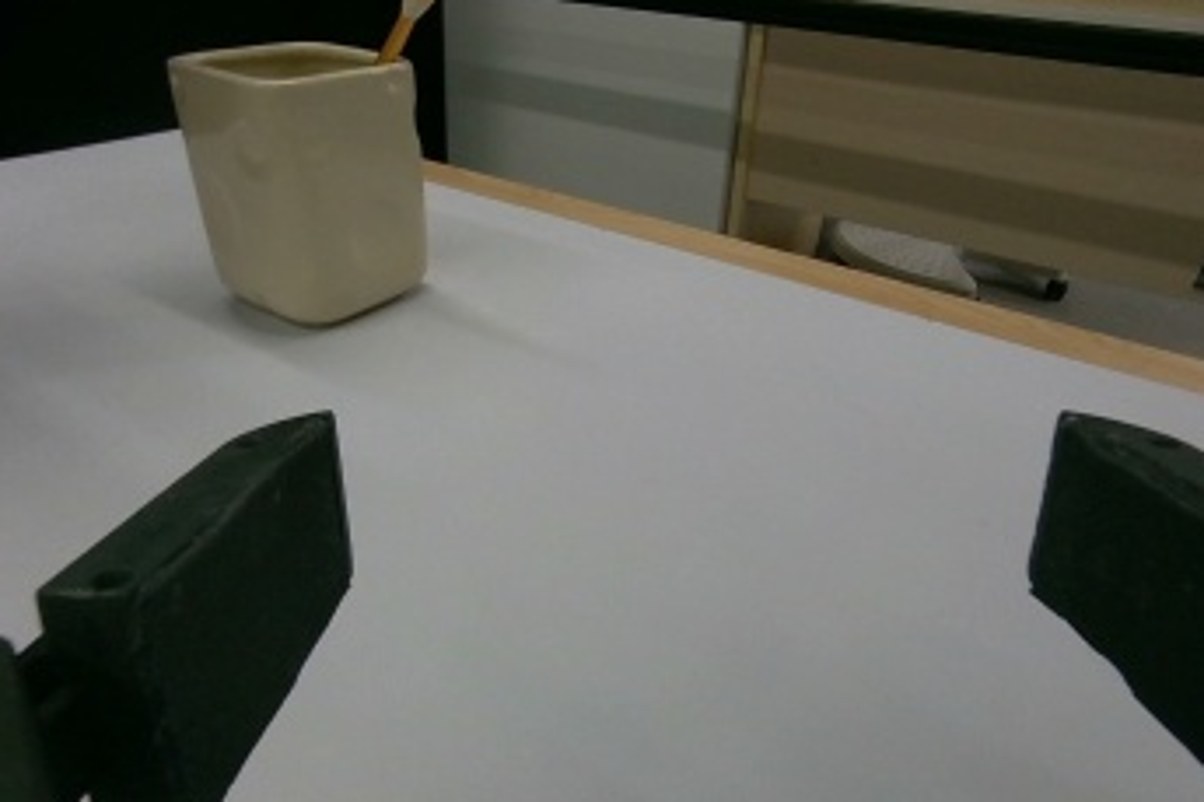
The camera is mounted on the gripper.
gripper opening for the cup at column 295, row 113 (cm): 9.8
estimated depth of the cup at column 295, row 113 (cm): 29.1
